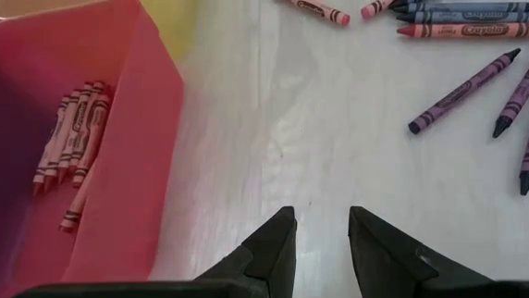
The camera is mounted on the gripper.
Operator: distance left right from fingers to the pink crayon seen at (331, 14)? Roughly is fine.
Robot: Right: 2 centimeters
Operator: Given the gripper's current pointing direction, how far ahead of the fingertips is the pink crayon seen at (331, 14)?
(A) 17 centimeters
(B) 55 centimeters
(C) 31 centimeters
Robot: (A) 17 centimeters
Operator: In the image, to point at the pink crayon seen at (331, 14), up or down for the end effector?
(A) down
(B) up
Robot: (B) up
